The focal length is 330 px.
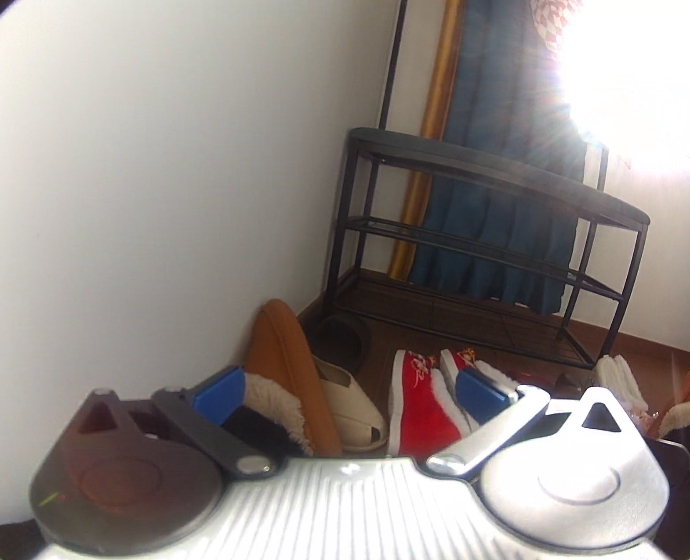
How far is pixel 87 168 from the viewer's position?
160mm

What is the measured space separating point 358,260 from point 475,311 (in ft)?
1.381

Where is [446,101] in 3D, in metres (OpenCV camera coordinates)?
(0.327, -0.584, 0.911)

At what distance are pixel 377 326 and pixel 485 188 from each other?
1.851 feet

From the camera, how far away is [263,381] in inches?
14.63

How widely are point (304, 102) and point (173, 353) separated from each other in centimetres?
40.7

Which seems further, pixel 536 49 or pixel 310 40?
pixel 536 49

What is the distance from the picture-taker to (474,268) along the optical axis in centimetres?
98.9

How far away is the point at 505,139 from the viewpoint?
873 mm

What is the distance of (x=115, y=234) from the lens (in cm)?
20.3

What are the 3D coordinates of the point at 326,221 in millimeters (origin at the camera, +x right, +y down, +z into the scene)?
(-41, -131, 725)

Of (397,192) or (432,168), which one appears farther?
(397,192)

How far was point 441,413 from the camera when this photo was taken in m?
0.434

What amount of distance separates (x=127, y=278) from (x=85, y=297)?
4.6cm

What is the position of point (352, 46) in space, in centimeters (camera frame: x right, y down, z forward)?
(1.5, -50.3, 57.1)

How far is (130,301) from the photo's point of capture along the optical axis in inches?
9.15

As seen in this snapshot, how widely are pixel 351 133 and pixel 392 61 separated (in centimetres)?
44.4

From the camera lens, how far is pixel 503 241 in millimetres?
964

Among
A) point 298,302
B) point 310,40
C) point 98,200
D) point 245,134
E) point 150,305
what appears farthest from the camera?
point 298,302

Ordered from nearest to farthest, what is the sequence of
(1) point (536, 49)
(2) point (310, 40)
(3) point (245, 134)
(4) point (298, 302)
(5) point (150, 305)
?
(5) point (150, 305)
(3) point (245, 134)
(2) point (310, 40)
(4) point (298, 302)
(1) point (536, 49)

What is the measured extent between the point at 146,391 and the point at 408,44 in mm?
1178

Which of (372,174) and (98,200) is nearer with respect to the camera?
(98,200)

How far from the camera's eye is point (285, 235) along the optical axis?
523 mm
